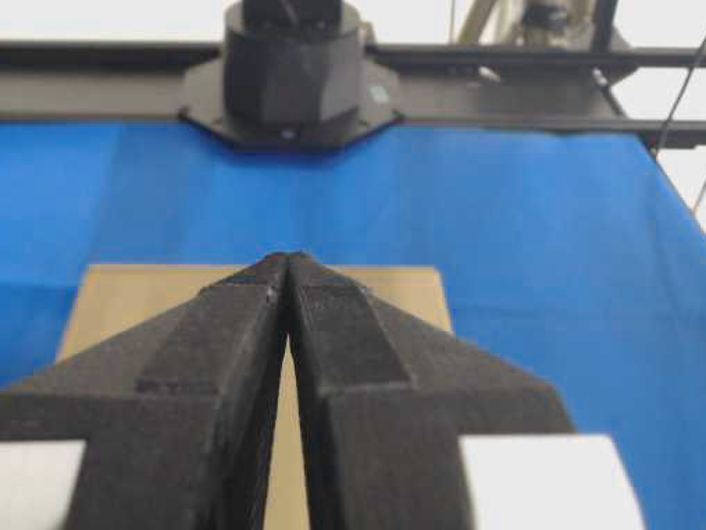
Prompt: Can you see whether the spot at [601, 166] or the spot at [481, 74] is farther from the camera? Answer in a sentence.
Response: Of the spot at [601, 166] and the spot at [481, 74], the one with the larger depth is the spot at [481, 74].

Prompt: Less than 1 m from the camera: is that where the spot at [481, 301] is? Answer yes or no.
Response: yes

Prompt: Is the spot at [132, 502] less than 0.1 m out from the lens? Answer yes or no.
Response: yes

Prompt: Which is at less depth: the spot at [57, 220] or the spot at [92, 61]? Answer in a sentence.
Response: Comparing the spot at [57, 220] with the spot at [92, 61], the nearer to the camera is the spot at [57, 220].

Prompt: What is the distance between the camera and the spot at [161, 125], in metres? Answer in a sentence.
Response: The estimated depth of the spot at [161, 125] from the camera is 0.774 m.

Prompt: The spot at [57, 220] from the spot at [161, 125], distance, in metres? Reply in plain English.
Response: Straight-line distance, the spot at [57, 220] to the spot at [161, 125]: 0.179 m.

